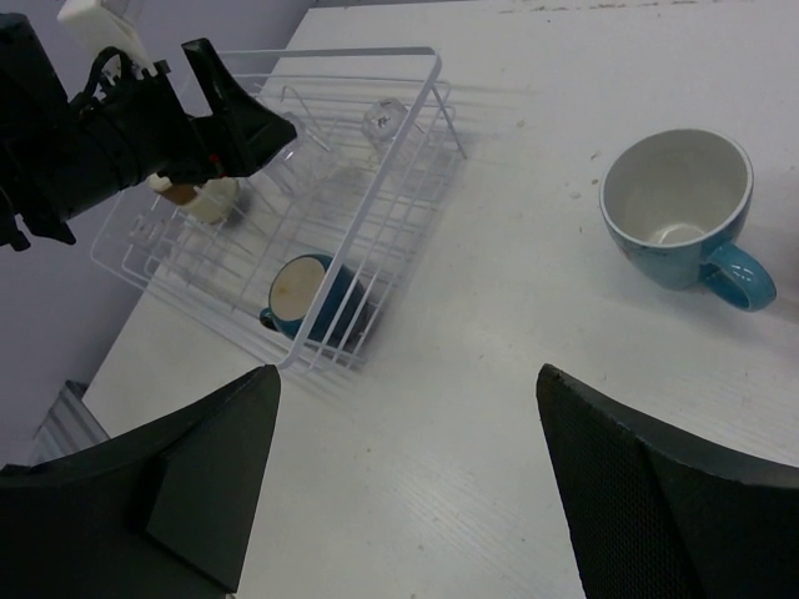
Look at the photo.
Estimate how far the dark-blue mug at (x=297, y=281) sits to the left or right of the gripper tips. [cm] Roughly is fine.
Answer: 10 cm to the left, more or less.
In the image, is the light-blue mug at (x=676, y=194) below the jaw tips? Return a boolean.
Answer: False.
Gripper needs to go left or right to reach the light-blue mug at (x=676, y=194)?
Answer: It's right for the light-blue mug at (x=676, y=194).
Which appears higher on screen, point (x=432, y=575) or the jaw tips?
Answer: The jaw tips are higher in the 2D image.
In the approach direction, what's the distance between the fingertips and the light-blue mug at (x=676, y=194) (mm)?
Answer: 195 mm along the approach axis.
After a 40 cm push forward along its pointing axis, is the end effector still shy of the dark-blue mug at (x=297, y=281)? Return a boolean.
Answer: false
